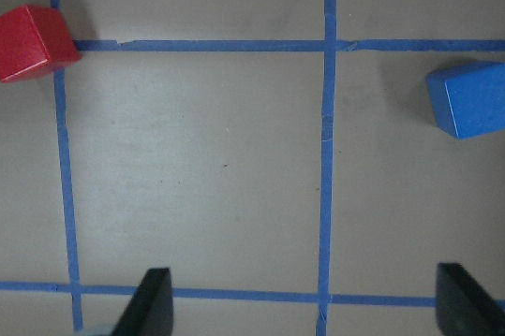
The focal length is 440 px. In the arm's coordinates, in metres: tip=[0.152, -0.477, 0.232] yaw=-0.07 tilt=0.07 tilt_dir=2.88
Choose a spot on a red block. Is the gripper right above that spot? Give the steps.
Red block: at (28, 43)
Where the gripper would land: (299, 155)
Offset right in the picture ~ -0.214 m
Offset up in the picture ~ 0.103 m
Picture right, in the arm's axes = (cos(yaw), sin(yaw)) = (cos(-0.07), sin(-0.07)) = (0.998, -0.070)
Picture up, in the arm's axes = (-sin(yaw), cos(yaw)) = (0.070, 0.998)
Move = offset right * picture right + offset up * picture up = -0.214 * (0.998, -0.070) + 0.103 * (0.070, 0.998) = (-0.206, 0.118) m
Goal = tip + move = (0.152, -0.477) + (-0.206, 0.118) = (-0.054, -0.359) m
Distance to move = sqrt((-0.206)**2 + 0.118**2) = 0.237 m
Lined up (within 0.02 m)? 0.237 >= 0.02, so no
